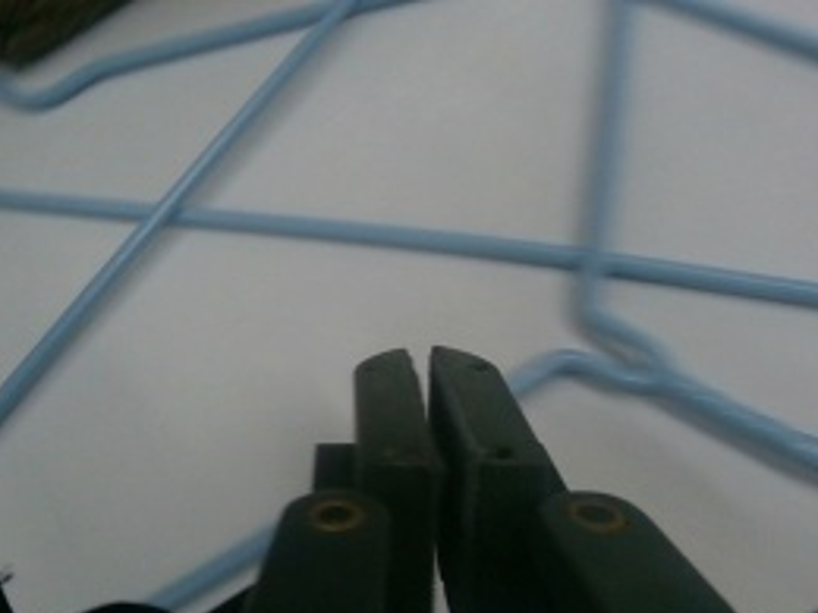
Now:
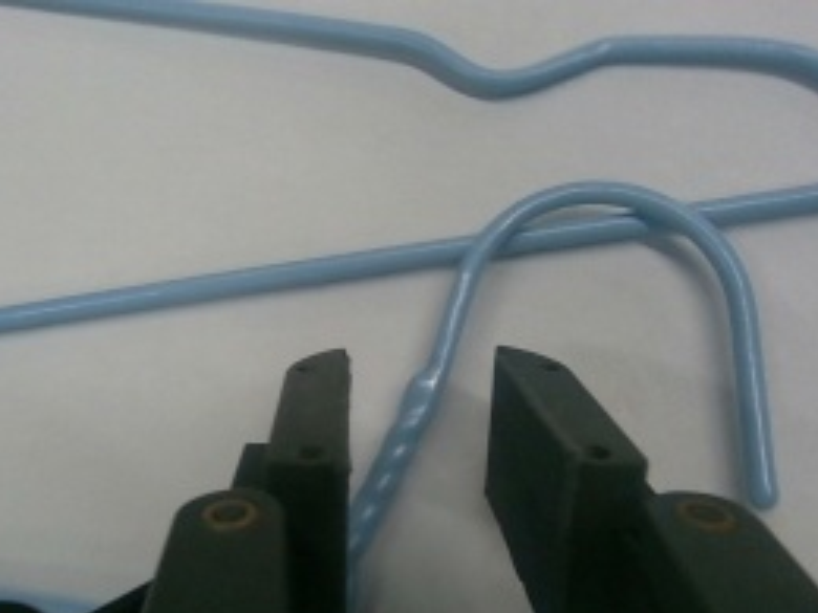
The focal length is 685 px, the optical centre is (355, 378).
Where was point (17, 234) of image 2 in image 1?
[625, 191]
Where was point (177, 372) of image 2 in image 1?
[789, 362]
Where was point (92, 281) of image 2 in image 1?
[703, 255]
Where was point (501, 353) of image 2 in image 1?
on the gripper
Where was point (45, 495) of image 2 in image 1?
[636, 430]
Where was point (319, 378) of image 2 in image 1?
on the gripper
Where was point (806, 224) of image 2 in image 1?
out of view
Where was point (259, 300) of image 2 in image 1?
out of view
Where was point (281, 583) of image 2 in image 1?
on the gripper
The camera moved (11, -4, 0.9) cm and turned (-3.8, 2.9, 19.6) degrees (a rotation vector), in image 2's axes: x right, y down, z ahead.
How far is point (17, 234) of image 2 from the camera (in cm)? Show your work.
Same point in image 1: (625, 191)
Lens distortion: small
Corrected for the turn = (625, 191) rotated by (3.8, -2.9, -19.6) degrees = (506, 70)
Shift in x = 506 - 17 = 489 px
Pixels from centre = 506 - 355 = 151 px
Depth = (focal length × move right - pixels from centre × move ahead) / shift = (685 × 11 - 151 × 0.9) / 489 = (7535 - 135.9) / 489 = 7399.1 / 489 = 15.1 cm
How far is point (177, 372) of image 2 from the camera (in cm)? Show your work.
Same point in image 1: (789, 362)
Lens distortion: small
Corrected for the turn = (789, 362) rotated by (3.8, -2.9, -19.6) degrees = (710, 182)
Shift in x = 710 - 177 = 533 px
Pixels from centre = 710 - 355 = 355 px
Depth = (focal length × move right - pixels from centre × move ahead) / shift = (685 × 11 - 355 × 0.9) / 533 = (7535 - 319.5) / 533 = 7215.5 / 533 = 13.5 cm
